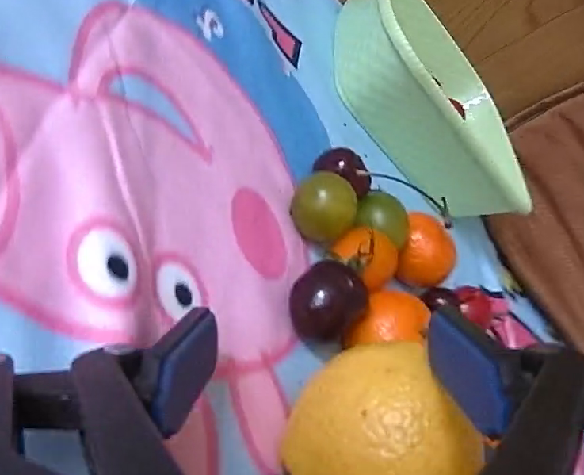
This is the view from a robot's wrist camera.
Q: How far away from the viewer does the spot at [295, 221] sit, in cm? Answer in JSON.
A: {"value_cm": 23.6}
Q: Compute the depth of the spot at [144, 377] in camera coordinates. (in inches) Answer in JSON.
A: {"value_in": 4.1}
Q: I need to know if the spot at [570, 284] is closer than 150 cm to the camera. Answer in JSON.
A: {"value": true}
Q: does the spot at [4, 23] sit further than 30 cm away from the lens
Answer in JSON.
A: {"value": false}
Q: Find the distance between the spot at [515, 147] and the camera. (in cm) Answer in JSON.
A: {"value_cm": 53.4}
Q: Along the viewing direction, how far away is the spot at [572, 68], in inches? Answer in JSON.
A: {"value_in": 19.1}
